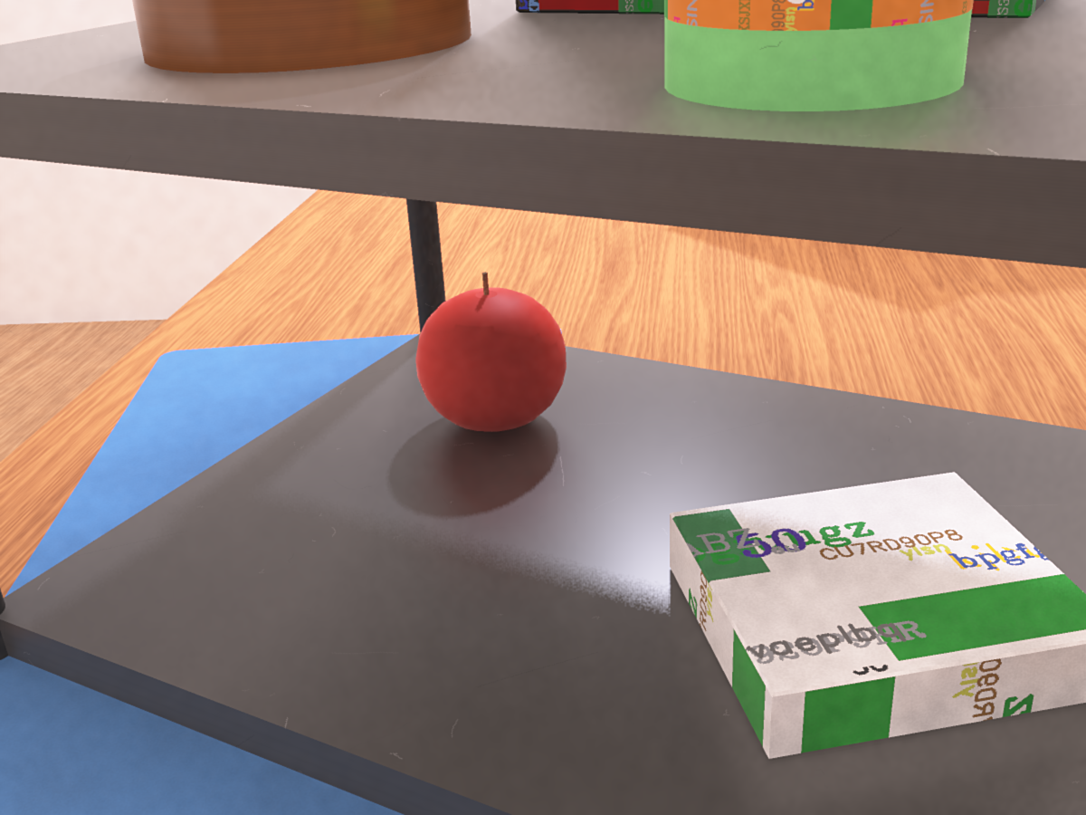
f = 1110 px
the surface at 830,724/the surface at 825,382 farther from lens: The surface at 825,382.
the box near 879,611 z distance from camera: 34 cm.
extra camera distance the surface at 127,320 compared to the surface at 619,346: 220 cm.
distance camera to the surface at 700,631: 38 cm.
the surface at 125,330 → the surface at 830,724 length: 273 cm.
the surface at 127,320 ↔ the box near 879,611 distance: 279 cm.
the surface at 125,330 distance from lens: 279 cm.
